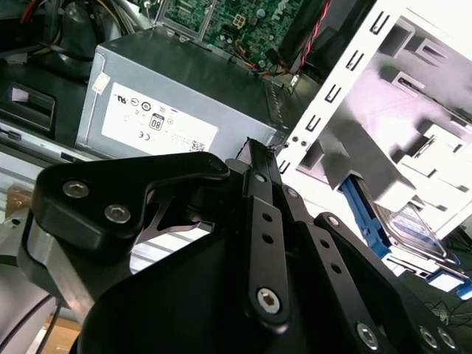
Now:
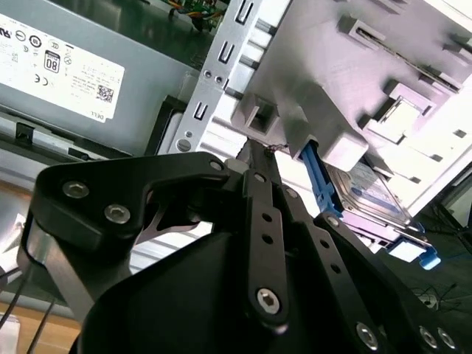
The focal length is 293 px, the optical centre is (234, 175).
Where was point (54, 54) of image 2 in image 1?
[160, 116]
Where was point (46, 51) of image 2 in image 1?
[154, 114]
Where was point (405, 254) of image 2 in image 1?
[444, 285]
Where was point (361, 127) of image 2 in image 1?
[396, 162]
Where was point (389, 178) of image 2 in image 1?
[420, 209]
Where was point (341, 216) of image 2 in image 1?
[389, 250]
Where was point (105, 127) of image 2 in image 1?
hidden
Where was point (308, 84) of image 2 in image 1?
[349, 122]
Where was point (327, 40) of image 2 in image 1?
[369, 85]
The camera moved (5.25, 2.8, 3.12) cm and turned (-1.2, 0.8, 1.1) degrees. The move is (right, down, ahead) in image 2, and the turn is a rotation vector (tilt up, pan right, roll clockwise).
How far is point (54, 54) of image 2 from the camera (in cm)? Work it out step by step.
Same point in image 1: (160, 116)
Lens distortion: small
Without the rotation = (160, 116) rotated by (1.2, -0.8, -1.1) degrees = (154, 111)
Disparity in x = 154 - 54 = 100 px
Pixels from centre = 154 - 234 = -80 px
Depth = (focal length * move right - pixels from centre * move ahead) / disparity = (293 * 5.25 - (-80) * 3.12) / 100 = (1538.25 - (-249.6)) / 100 = 1787.85 / 100 = 17.9 cm
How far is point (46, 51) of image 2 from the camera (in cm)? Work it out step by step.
Same point in image 1: (154, 114)
Lens distortion: small
Without the rotation = (154, 114) rotated by (1.2, -0.8, -1.1) degrees = (148, 109)
Disparity in x = 148 - 46 = 102 px
Pixels from centre = 148 - 234 = -86 px
Depth = (focal length * move right - pixels from centre * move ahead) / disparity = (293 * 5.25 - (-86) * 3.12) / 102 = (1538.25 - (-268.32)) / 102 = 1806.57 / 102 = 17.7 cm
